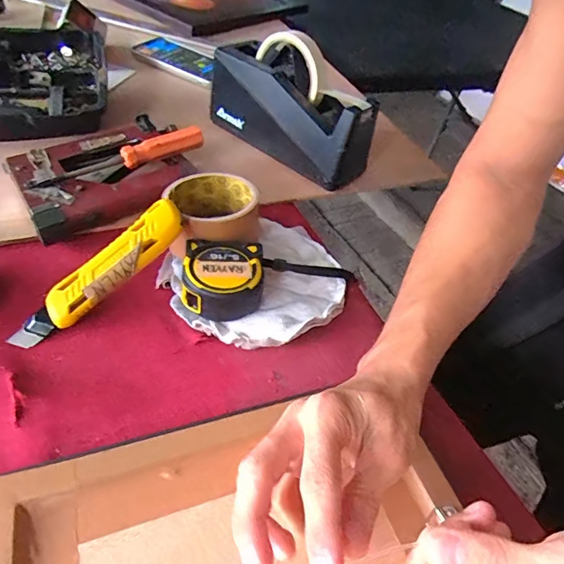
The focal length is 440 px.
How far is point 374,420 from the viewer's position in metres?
0.24

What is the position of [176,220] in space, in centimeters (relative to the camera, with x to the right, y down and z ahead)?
(-8.6, -5.0, 35.3)

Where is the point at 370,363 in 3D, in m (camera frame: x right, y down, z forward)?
(0.059, 0.054, 0.292)

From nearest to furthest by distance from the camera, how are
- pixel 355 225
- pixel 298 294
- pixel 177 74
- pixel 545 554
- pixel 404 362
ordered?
pixel 545 554 < pixel 404 362 < pixel 298 294 < pixel 177 74 < pixel 355 225

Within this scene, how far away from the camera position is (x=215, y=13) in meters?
0.91

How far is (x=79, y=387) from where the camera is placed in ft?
1.00

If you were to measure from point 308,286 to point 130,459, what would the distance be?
204 millimetres

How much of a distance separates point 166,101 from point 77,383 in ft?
1.48

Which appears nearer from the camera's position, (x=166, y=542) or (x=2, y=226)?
(x=166, y=542)

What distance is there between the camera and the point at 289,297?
38.4 centimetres

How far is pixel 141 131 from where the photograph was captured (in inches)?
19.61

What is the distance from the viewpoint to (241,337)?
351 millimetres

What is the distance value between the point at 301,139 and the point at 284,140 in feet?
0.07

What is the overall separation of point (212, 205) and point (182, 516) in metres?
0.29

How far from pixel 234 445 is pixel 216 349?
0.09 meters

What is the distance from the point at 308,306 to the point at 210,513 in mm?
182

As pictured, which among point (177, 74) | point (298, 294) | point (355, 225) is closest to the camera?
point (298, 294)

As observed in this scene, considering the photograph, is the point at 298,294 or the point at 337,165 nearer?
the point at 298,294

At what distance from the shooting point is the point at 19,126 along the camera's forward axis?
48.4 cm

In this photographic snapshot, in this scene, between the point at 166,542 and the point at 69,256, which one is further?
the point at 69,256

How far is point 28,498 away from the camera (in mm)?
240

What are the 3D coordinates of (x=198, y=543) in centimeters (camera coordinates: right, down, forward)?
(-4.7, 14.6, 24.1)

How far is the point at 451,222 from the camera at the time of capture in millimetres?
347
